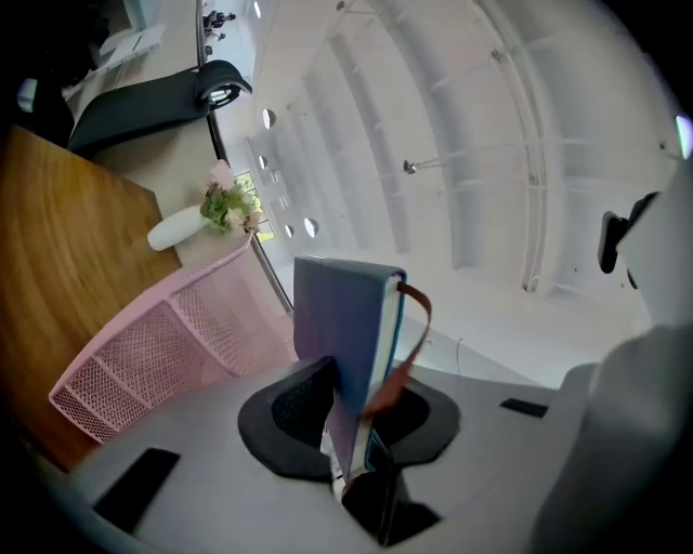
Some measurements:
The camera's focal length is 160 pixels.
* **the surface at (x=380, y=241) depth:** 3.9 metres.
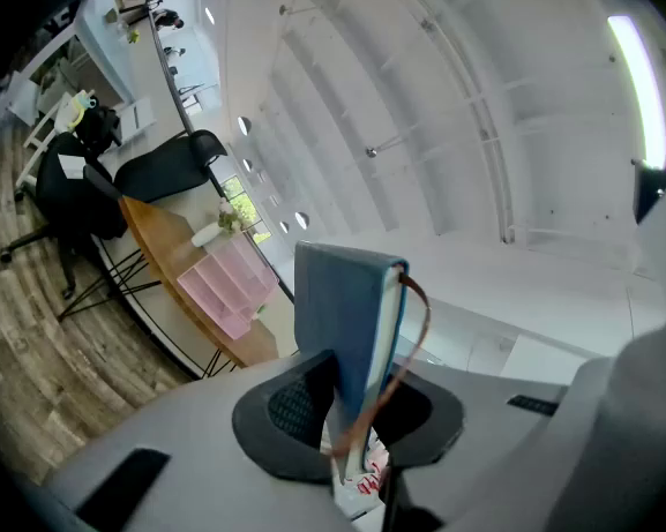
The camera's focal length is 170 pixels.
* **the surface at (x=380, y=215) depth:** 3.8 metres.
